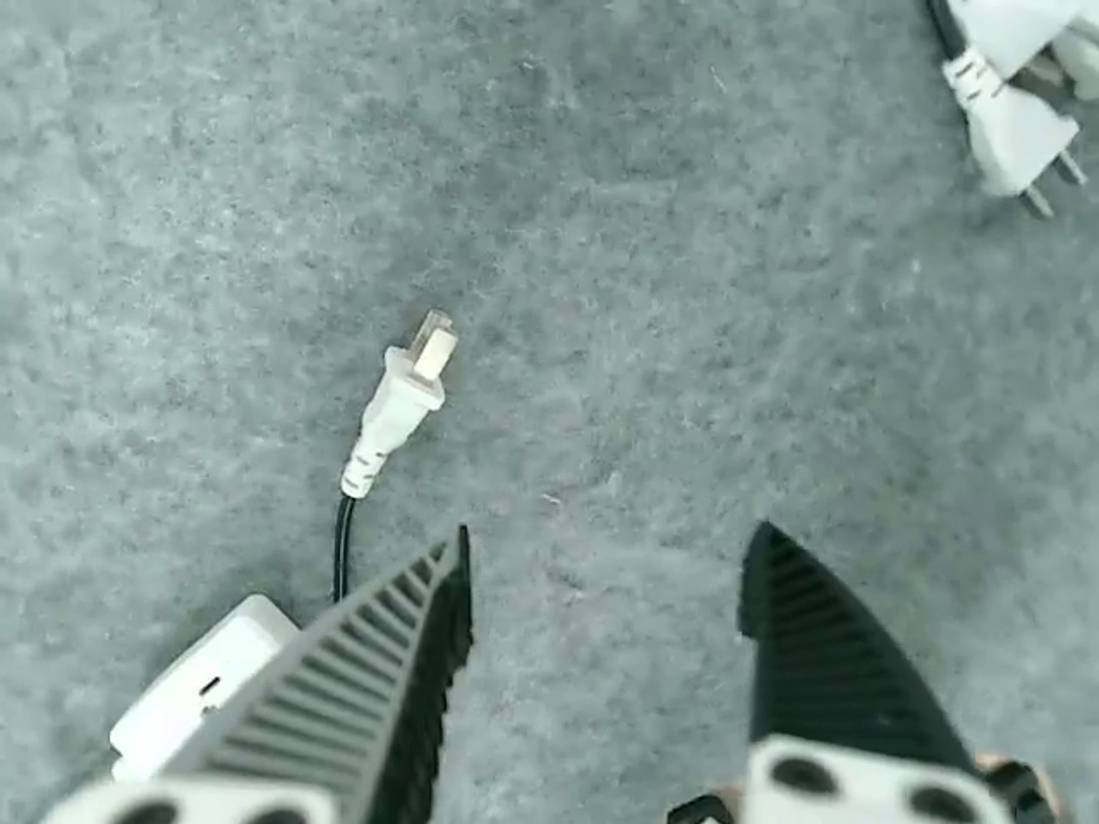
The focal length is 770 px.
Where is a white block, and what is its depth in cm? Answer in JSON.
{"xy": [191, 689], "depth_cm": 20.1}
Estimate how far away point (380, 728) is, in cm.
8.3
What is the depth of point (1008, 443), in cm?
23.6
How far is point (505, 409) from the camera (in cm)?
21.8
